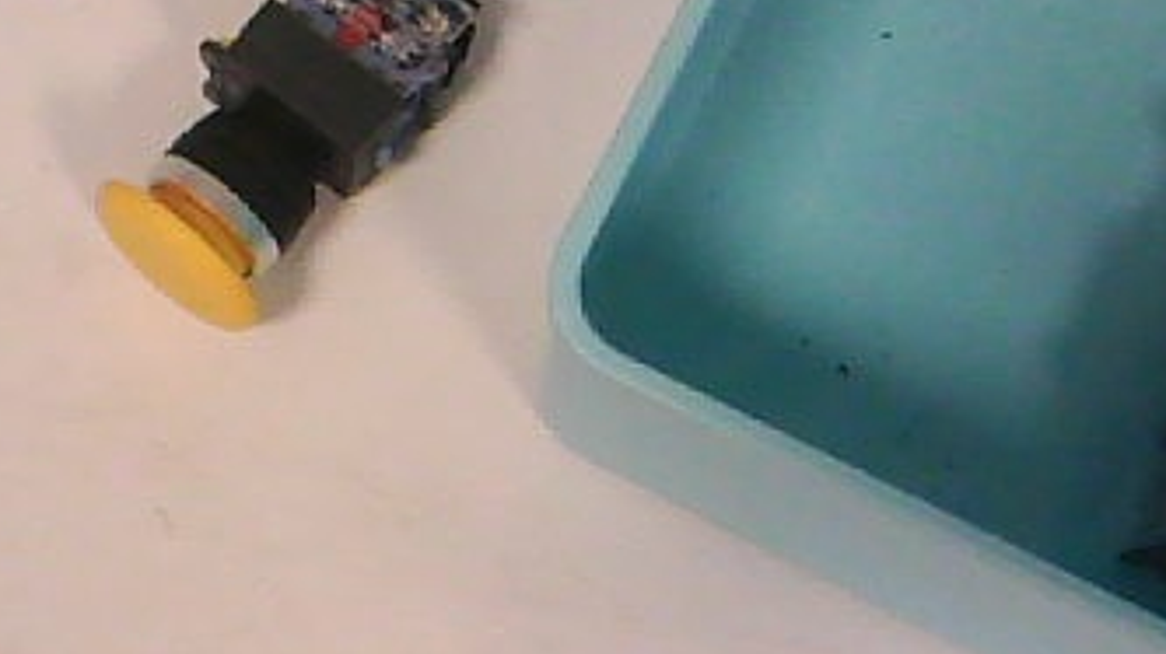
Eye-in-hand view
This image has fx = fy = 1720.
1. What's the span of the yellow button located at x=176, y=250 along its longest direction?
About 0.036 m.
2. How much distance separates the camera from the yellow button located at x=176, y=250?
About 0.312 m.
